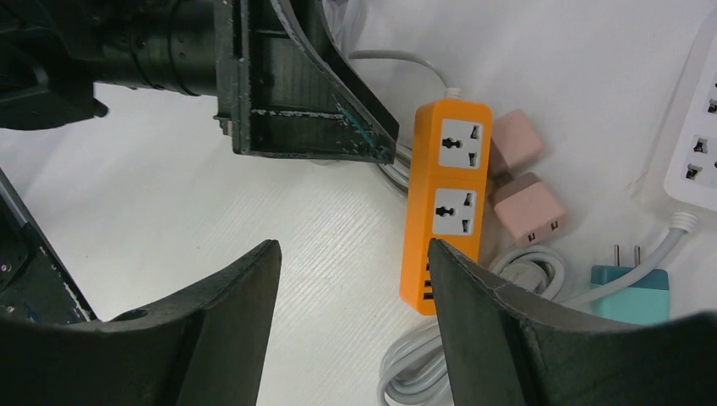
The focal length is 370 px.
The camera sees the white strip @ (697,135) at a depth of 9 inches.
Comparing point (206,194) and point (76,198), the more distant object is point (76,198).
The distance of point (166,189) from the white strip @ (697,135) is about 19 inches.
